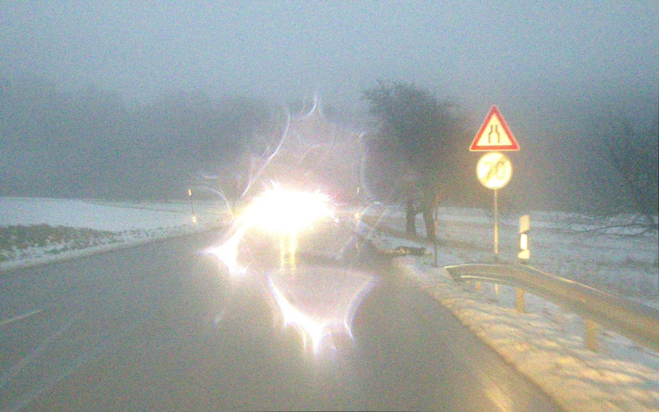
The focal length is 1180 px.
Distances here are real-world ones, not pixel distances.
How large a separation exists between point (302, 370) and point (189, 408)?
6.39 ft

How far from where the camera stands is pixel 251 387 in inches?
355

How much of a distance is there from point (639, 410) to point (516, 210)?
7194 mm

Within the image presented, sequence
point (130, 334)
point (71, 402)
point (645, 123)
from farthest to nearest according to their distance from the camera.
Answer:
point (645, 123) > point (130, 334) > point (71, 402)

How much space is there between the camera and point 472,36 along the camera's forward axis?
1863 centimetres

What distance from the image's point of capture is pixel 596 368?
9.55 metres

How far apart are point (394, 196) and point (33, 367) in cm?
957

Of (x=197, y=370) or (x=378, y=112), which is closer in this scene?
(x=197, y=370)

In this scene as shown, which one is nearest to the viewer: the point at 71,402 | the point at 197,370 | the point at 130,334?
the point at 71,402

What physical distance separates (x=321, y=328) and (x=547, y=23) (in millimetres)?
7593

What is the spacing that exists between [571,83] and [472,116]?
1633 millimetres

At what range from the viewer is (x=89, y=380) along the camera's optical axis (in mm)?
9455

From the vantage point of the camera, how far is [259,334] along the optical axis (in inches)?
526

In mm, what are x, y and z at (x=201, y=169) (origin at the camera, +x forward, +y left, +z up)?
(65355, 7005, 1762)

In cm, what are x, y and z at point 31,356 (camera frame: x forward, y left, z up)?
(1101, 277, -144)

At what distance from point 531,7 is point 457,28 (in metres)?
1.21

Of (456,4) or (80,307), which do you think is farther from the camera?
(456,4)

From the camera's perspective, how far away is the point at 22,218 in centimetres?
4298

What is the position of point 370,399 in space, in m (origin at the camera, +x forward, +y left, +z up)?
(8.64, -0.32, -1.44)

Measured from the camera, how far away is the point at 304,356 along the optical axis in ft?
35.2

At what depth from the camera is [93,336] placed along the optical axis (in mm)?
12140

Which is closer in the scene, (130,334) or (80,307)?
(130,334)

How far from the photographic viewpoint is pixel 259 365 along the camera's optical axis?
10.2m
